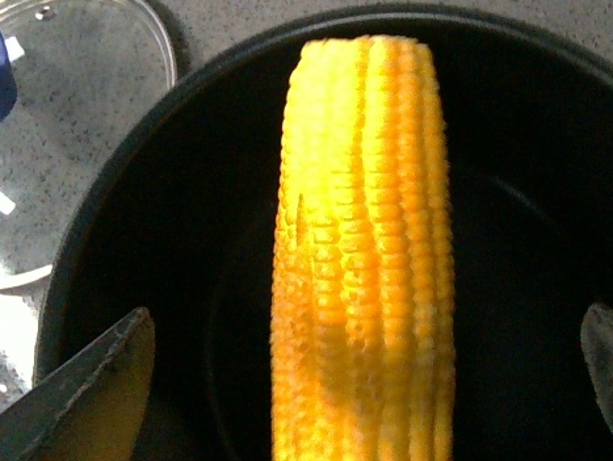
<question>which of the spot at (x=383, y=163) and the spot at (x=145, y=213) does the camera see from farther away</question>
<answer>the spot at (x=145, y=213)</answer>
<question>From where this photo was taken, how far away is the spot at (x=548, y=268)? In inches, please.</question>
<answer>7.3 in</answer>
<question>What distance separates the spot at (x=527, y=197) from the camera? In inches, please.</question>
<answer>7.5 in</answer>
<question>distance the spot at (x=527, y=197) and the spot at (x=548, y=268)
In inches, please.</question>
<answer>1.1 in</answer>
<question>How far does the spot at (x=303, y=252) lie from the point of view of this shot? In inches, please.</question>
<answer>5.3 in</answer>
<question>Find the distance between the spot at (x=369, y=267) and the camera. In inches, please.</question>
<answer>5.1 in</answer>
